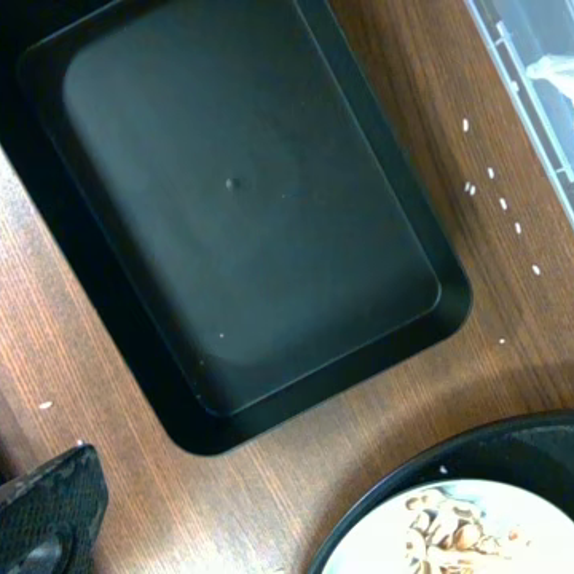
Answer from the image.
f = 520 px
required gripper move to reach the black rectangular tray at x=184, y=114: left by 0.105 m / up by 0.031 m / forward by 0.252 m
